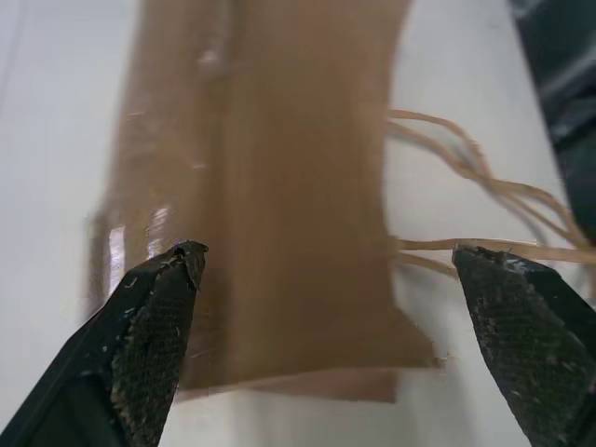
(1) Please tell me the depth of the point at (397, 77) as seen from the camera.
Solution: 20.7 centimetres
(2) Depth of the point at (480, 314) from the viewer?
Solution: 9.0 centimetres
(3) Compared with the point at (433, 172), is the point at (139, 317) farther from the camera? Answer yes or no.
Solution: no
